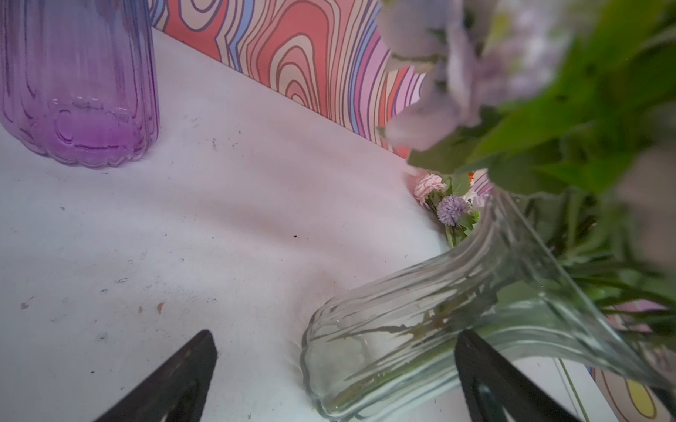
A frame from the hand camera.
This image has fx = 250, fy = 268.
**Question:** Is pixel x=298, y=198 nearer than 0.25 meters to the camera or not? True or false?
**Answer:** False

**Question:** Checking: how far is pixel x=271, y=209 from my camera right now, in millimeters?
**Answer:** It's roughly 314 millimeters from the lens.

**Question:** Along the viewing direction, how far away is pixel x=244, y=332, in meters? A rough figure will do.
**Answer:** Looks like 0.22 meters.

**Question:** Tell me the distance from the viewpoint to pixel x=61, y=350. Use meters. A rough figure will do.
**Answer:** 0.16 meters or so.

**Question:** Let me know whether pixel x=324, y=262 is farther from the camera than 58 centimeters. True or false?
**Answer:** False

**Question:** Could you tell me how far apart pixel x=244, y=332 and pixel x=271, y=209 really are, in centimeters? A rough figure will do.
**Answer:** roughly 14 centimeters

